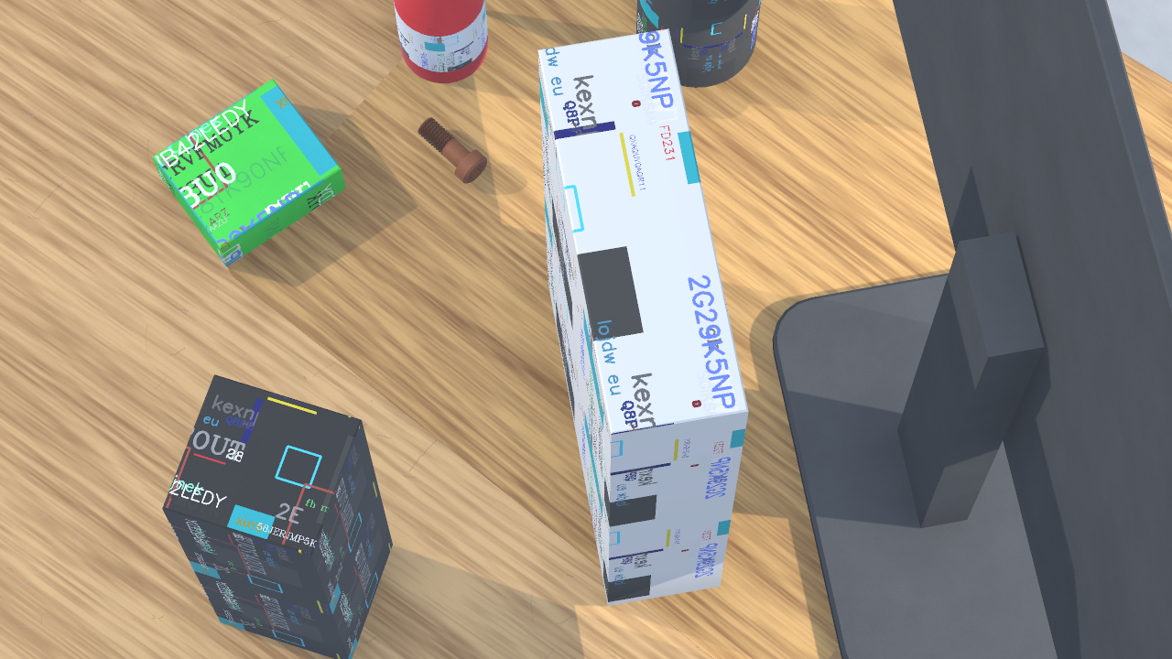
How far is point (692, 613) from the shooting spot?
1470mm

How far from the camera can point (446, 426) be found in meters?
1.506

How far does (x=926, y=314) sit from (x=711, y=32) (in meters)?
0.190

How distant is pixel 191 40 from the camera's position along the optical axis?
1584 mm

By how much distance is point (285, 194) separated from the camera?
1.520 metres

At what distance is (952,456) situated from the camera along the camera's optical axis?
4.455 ft

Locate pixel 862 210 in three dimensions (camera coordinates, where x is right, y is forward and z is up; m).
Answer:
(0.152, 1.548, 0.066)

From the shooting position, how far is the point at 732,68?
61.27 inches

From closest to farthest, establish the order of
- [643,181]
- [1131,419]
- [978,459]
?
[1131,419]
[643,181]
[978,459]

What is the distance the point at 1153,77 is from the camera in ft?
5.167

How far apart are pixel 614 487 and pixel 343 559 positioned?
0.155m

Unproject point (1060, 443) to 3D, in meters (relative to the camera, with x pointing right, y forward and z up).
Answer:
(0.207, 1.232, -0.050)

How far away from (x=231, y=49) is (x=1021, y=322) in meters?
0.548

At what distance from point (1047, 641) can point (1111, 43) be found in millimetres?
486

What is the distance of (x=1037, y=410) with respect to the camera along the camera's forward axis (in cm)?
126.6

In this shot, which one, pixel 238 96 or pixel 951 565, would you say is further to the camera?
pixel 238 96

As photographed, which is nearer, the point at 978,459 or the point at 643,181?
the point at 643,181

